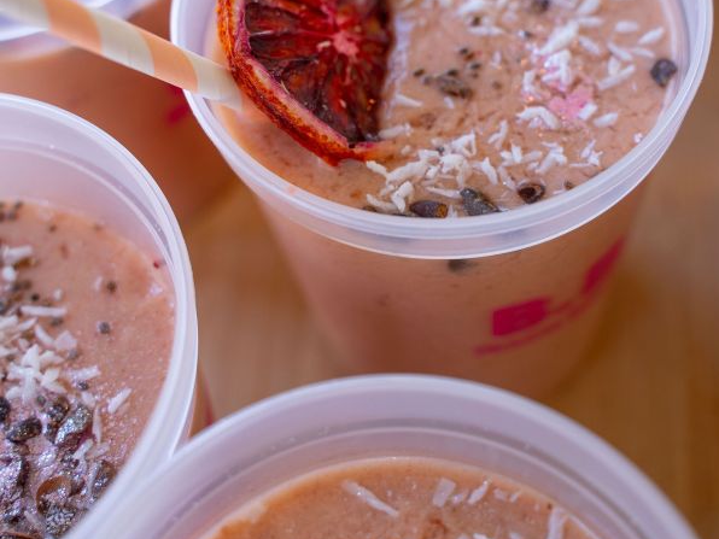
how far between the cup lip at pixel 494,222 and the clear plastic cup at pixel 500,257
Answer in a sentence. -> The cup lip at pixel 494,222 and the clear plastic cup at pixel 500,257 sit about 14 millimeters from each other.
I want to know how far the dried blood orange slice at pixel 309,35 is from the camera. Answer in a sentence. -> The range from the camera to the dried blood orange slice at pixel 309,35 is 347 millimeters.
